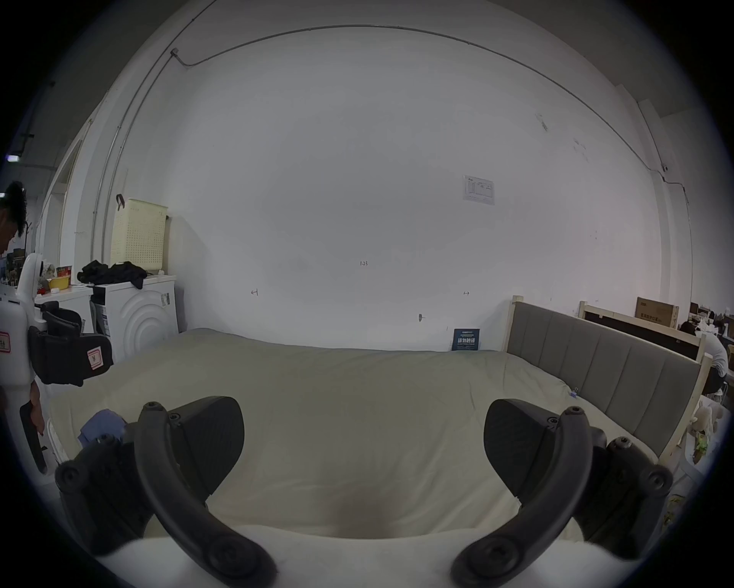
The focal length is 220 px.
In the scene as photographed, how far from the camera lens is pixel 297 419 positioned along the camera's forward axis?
0.537m

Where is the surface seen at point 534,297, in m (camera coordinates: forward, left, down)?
(1.183, -1.126, 0.022)

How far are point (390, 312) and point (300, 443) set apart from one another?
84.8 cm

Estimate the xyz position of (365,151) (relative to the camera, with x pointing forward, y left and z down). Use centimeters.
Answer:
(108.2, 1.1, -82.3)

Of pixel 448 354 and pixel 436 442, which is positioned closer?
pixel 436 442

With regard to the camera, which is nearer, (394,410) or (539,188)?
(394,410)

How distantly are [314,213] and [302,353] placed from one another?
2.447 ft

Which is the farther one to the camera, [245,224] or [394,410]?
[245,224]

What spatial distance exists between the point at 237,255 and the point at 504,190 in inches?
67.11

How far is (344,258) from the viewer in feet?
3.794

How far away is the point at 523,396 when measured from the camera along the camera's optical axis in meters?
0.626

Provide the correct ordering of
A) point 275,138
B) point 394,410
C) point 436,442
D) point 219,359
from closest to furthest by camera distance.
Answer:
1. point 436,442
2. point 394,410
3. point 219,359
4. point 275,138

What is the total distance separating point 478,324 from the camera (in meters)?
1.203

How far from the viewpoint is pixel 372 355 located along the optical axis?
1064 millimetres

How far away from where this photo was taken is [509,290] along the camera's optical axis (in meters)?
1.178

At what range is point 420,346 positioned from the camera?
121.3 cm

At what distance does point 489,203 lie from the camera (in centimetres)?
111.7

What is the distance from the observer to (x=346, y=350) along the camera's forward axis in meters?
1.119

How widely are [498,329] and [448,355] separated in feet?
1.398

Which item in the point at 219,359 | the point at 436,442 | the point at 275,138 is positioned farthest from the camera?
the point at 275,138

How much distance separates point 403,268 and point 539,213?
1.063 meters

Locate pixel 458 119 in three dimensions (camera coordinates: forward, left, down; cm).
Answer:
(103.5, -59.9, -114.3)

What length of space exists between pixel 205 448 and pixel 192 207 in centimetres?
169.1
